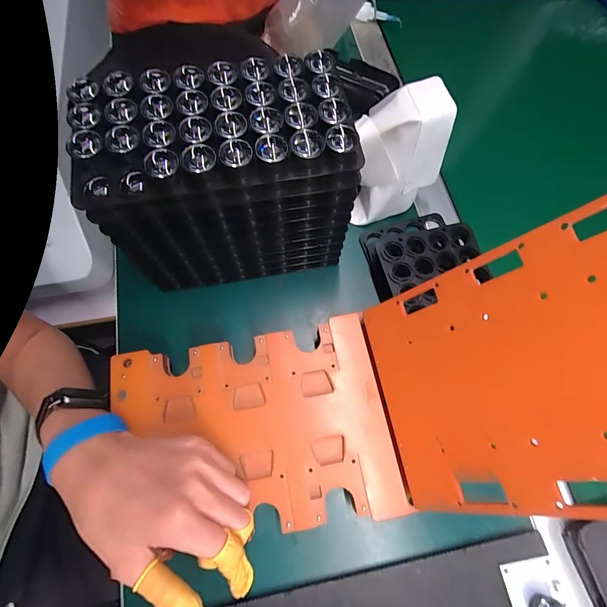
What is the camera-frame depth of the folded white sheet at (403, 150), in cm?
35.1
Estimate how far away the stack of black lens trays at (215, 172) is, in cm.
30.2
